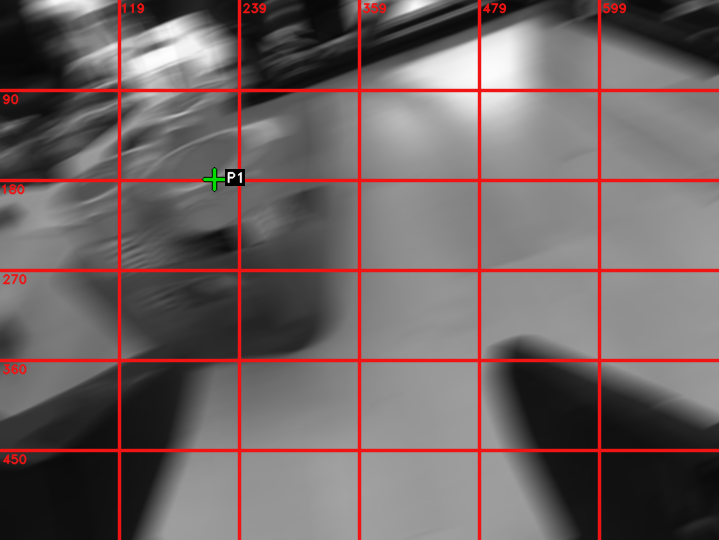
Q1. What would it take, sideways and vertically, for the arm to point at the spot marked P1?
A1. Left by 50 millimeters / up by 23 millimeters

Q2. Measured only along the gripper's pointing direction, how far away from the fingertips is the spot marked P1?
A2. ~118 millimeters

